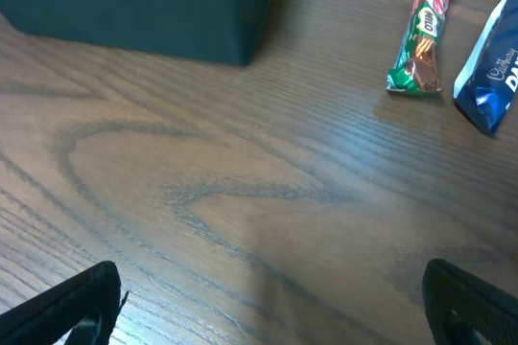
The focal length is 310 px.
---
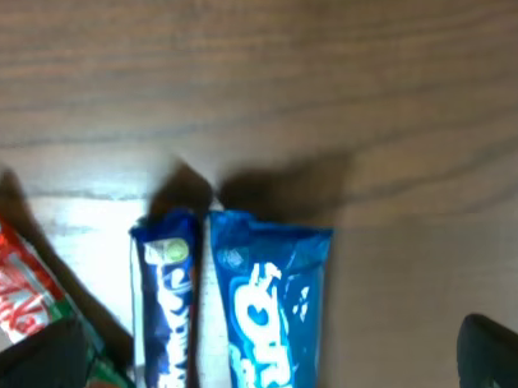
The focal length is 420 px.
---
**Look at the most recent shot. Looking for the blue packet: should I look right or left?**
Left

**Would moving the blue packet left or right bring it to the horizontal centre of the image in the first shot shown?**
Left

